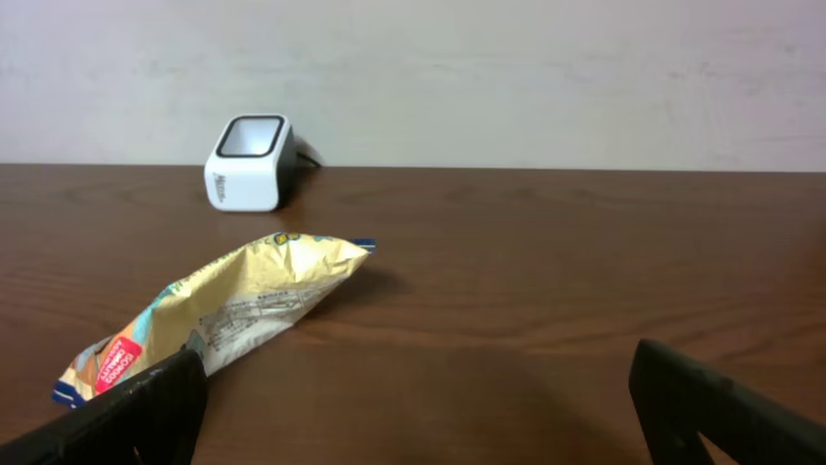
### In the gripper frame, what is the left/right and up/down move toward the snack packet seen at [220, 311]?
left by 12.8 cm / down by 9.5 cm

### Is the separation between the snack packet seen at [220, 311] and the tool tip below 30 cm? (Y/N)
Y

